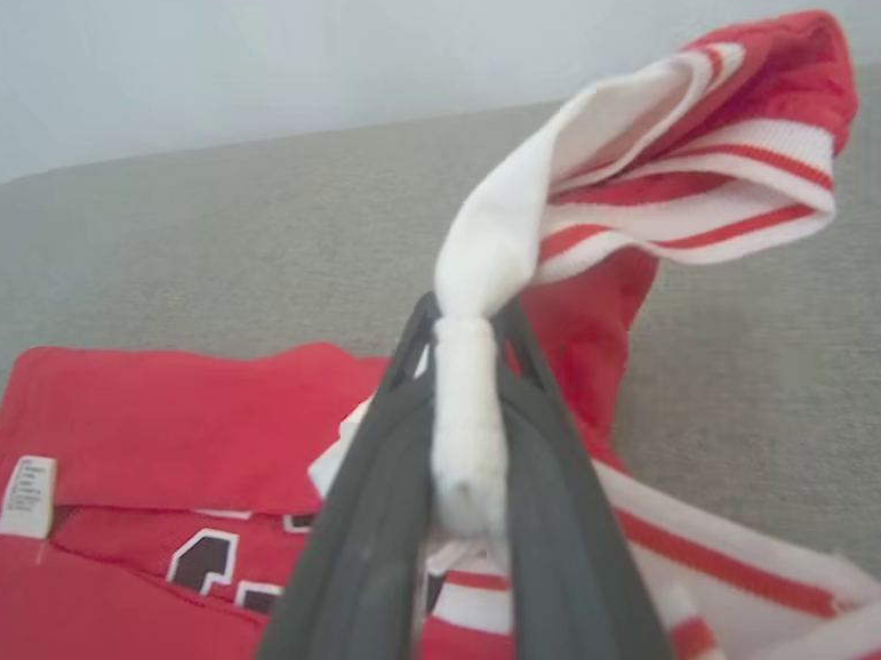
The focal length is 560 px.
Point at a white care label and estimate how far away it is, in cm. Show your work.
Pixel: (32, 479)
Endpoints: (22, 535), (31, 456)
Apparent size = √((31 - 22)² + (535 - 456)²) = 80 px
True size ≈ 3.3 cm
Depth = focal length · true size / apparent size = 560 · 3.3 / 80 = 23.1 cm
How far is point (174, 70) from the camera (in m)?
0.63
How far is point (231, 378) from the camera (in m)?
0.25
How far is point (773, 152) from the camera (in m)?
0.12
